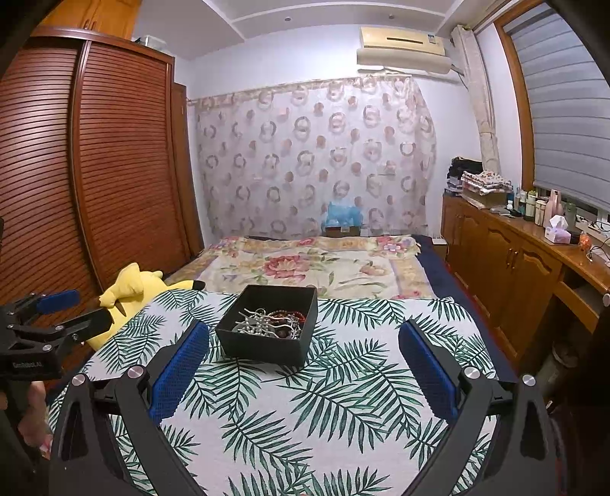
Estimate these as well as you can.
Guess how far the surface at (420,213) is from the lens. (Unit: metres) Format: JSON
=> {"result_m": 2.01}
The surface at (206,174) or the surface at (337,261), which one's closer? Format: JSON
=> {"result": "surface at (337,261)"}
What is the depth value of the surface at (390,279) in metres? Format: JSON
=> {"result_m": 1.05}
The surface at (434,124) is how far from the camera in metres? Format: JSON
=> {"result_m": 1.69}
